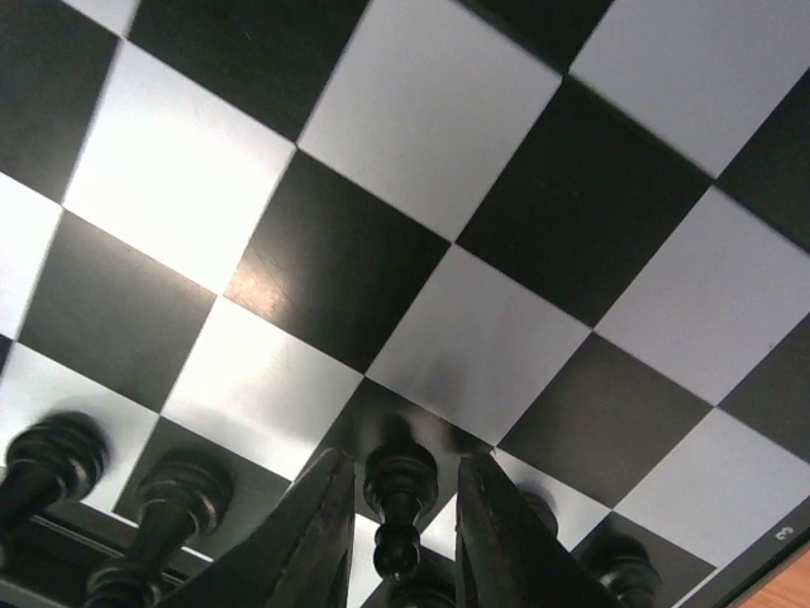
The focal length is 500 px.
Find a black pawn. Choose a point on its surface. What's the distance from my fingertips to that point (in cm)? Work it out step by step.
Where the fingertips would meet: pixel (411, 479), depth ≈ 9.5 cm
Black pawn: pixel (57, 456), depth ≈ 9.9 cm
Forward = object depth - fingertip depth = 9.9 - 9.5 = 0.4 cm
Right of the fingertips ≈ -7.2 cm
Down from the fingertips ≈ -0.3 cm
Straight-line distance = √(forward² + right² + down²) = √(0.4² + (-7.2)² + (-0.3)²) = 7.2 cm
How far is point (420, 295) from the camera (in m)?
0.09
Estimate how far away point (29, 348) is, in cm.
9.9
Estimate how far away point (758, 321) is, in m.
0.09
